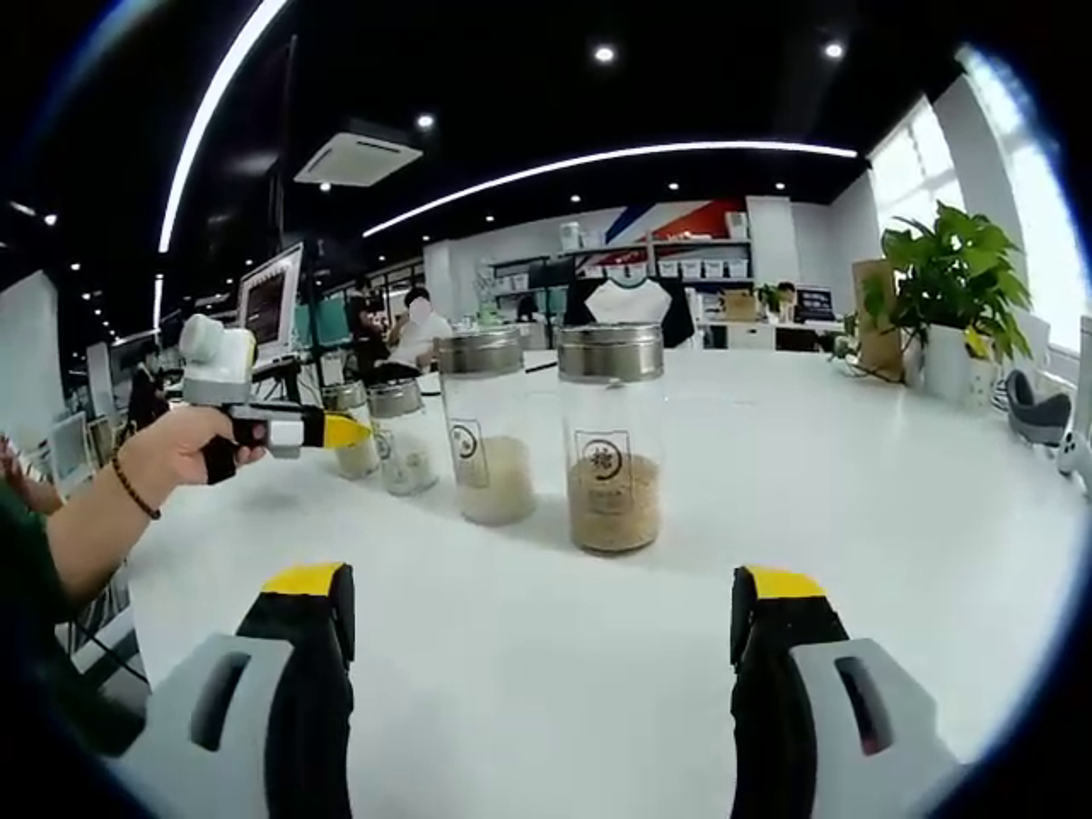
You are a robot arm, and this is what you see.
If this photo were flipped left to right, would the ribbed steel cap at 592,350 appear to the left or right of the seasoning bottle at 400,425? left
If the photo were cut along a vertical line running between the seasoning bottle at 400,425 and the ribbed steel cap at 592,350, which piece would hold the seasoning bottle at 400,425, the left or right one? left
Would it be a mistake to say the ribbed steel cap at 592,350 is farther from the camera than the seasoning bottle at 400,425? yes
